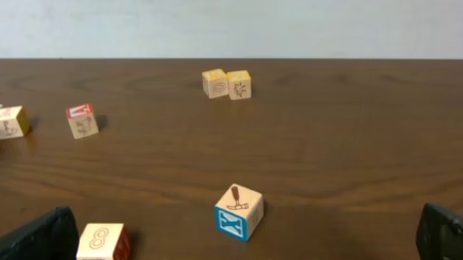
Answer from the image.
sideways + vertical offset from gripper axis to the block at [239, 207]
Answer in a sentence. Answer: In the gripper frame, pointing the fingers straight at the block at [239, 207] calls for a shift of 0.2 centimeters to the left and 11.9 centimeters down.
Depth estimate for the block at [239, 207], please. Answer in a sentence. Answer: Along the camera's viewing axis, the block at [239, 207] is 28.1 centimeters out.
